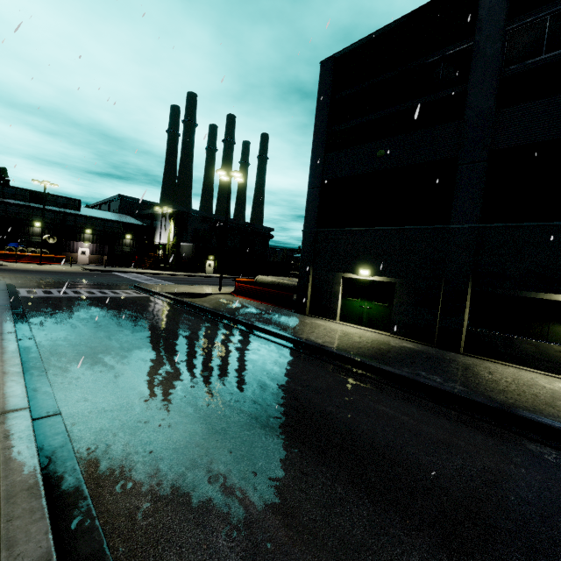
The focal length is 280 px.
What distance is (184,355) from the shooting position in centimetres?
817

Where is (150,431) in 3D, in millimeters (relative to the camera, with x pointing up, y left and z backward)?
(-2430, 2092, -4508)

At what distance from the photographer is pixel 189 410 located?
17.2 feet

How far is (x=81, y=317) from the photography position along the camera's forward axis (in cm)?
1133

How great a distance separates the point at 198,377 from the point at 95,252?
50924 mm

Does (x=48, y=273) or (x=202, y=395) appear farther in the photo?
(x=48, y=273)

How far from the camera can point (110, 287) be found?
2103cm

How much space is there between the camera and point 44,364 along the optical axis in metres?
6.62

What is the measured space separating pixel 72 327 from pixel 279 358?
7.39 metres

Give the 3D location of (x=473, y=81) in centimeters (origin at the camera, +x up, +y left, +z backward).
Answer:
(792, -771, -1119)

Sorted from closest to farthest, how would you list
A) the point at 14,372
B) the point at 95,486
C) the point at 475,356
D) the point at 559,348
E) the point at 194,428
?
the point at 95,486 < the point at 194,428 < the point at 14,372 < the point at 559,348 < the point at 475,356

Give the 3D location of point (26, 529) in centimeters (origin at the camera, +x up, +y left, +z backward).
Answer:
(-222, 226, -250)

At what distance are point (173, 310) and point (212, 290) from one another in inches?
365

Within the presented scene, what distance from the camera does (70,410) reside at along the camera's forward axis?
16.0ft

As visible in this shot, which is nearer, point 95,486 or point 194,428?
point 95,486

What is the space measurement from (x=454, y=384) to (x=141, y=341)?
9924mm

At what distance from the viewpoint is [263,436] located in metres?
4.70

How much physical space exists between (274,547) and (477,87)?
15396 mm

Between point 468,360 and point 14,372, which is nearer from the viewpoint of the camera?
point 14,372

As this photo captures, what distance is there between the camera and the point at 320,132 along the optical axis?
16516 millimetres

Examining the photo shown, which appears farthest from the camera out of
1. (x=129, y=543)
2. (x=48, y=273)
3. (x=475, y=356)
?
(x=48, y=273)

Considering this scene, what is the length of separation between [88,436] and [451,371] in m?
10.2

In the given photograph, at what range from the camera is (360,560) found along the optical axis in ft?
9.22
